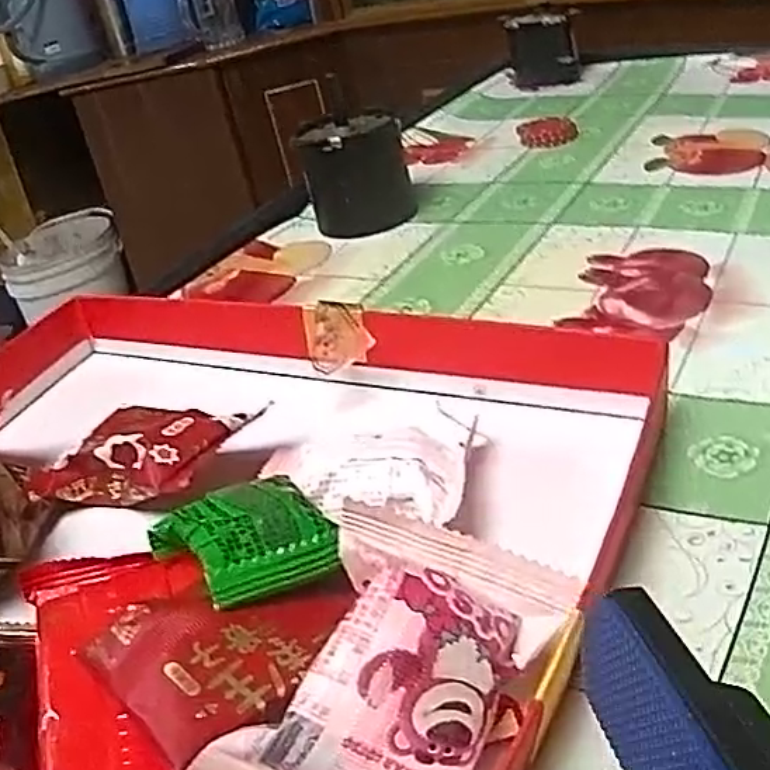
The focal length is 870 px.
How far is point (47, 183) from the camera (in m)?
2.20
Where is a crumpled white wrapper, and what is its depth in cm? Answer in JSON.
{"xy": [402, 461], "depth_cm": 23.4}
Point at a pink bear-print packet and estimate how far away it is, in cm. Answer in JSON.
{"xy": [402, 693], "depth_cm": 15.0}
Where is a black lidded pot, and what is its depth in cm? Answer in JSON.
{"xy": [351, 176], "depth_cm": 45.5}
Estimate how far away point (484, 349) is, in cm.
28.5
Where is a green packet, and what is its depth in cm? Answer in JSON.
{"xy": [253, 541], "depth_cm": 20.0}
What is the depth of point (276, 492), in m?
0.22
